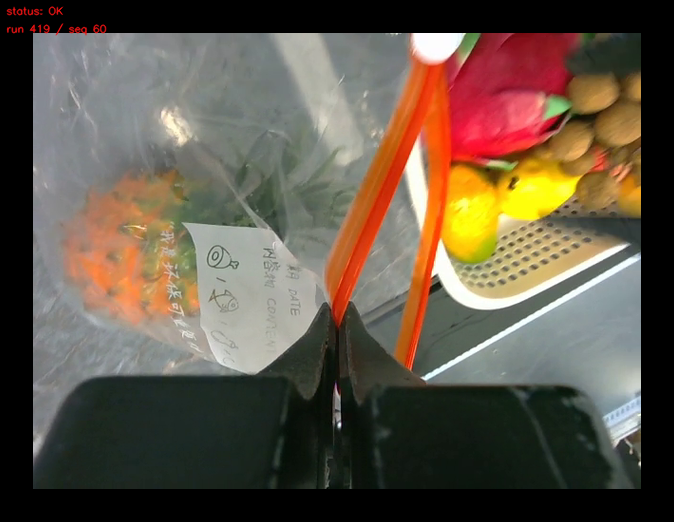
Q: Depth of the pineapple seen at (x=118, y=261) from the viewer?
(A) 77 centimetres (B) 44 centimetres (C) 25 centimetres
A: (C)
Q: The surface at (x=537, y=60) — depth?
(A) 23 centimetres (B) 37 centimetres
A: (A)
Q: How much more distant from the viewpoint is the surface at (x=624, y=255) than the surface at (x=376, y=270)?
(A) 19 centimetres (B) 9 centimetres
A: (B)
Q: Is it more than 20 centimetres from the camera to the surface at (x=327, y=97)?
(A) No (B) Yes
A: (B)
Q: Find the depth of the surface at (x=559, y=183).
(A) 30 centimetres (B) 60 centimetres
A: (A)
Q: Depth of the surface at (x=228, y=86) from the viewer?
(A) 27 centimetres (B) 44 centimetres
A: (A)
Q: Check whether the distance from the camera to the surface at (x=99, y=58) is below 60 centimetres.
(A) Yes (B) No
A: (A)
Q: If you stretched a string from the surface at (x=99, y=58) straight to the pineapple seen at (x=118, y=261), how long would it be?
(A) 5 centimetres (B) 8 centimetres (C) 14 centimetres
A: (C)
